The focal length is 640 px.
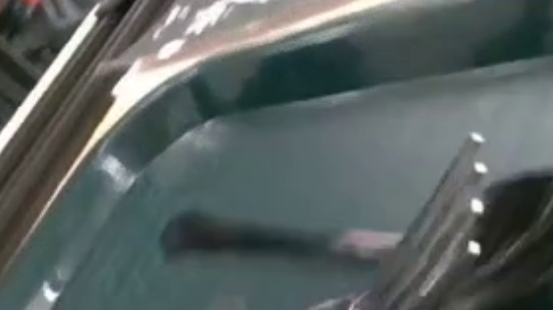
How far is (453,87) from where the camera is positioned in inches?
8.12

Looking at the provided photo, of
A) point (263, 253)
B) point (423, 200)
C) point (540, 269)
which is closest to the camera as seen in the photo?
point (540, 269)

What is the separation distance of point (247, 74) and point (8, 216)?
185 millimetres

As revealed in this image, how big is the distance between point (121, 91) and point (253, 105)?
0.415 feet

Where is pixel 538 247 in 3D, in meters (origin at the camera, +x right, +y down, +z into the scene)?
(0.054, 0.019, 0.134)

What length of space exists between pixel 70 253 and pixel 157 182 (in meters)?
0.05

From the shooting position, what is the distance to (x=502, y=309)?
13.7cm

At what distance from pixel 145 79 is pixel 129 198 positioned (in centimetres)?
8.0

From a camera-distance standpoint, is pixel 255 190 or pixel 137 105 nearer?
pixel 255 190

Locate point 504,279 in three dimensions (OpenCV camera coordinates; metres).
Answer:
(0.048, 0.026, 0.135)

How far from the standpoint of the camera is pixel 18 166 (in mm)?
407

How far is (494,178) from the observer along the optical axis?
0.559 feet

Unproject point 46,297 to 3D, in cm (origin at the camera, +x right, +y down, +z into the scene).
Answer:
(-10.1, 6.2, 27.5)

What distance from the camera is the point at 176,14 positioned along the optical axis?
1.251 feet

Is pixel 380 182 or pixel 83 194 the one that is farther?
pixel 83 194

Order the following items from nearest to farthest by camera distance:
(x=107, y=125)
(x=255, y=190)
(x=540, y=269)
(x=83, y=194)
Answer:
(x=540, y=269)
(x=255, y=190)
(x=83, y=194)
(x=107, y=125)

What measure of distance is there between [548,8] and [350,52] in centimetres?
6.7

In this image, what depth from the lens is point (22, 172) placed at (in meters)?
0.38

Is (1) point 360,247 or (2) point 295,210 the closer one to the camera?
(1) point 360,247

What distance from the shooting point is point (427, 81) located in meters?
0.22

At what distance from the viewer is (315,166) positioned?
222 millimetres

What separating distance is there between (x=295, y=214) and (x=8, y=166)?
27.3cm

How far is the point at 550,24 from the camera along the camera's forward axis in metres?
0.19
